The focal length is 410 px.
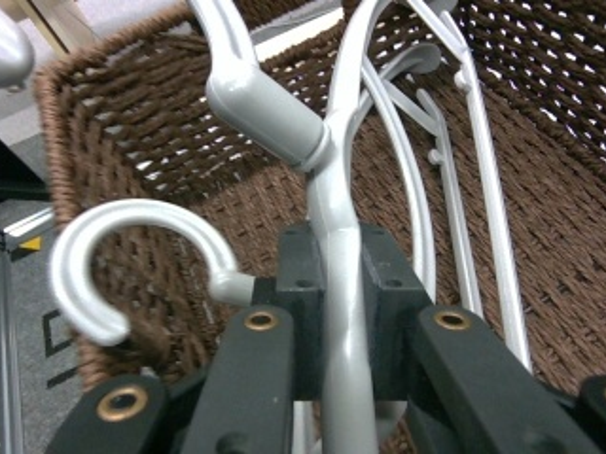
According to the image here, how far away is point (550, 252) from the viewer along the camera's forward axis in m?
0.22

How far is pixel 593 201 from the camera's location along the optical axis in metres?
0.23

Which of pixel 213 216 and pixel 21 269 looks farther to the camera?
pixel 21 269

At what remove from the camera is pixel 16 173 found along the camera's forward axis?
106.4 centimetres

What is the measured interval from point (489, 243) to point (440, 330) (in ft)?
0.58

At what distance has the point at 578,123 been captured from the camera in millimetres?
240

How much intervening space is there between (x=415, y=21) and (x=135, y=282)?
0.23 m

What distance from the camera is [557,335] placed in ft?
0.65

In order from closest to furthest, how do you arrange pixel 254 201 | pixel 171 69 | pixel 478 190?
pixel 171 69, pixel 478 190, pixel 254 201

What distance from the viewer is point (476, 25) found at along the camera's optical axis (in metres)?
0.28

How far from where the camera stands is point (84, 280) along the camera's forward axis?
5.18 inches

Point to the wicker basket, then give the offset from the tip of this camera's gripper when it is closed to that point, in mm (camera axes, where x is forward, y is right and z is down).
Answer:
(578, 235), offset (108, 140, -3)

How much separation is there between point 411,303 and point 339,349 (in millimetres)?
16

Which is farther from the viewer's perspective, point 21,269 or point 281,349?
point 21,269

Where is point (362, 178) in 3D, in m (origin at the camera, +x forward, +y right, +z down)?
(0.270, 0.039, -0.032)

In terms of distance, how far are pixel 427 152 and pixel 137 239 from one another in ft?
0.60

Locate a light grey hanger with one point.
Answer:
[336,190]

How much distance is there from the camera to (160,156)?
25.5 cm

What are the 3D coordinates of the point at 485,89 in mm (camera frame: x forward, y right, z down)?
(285, 126, -95)
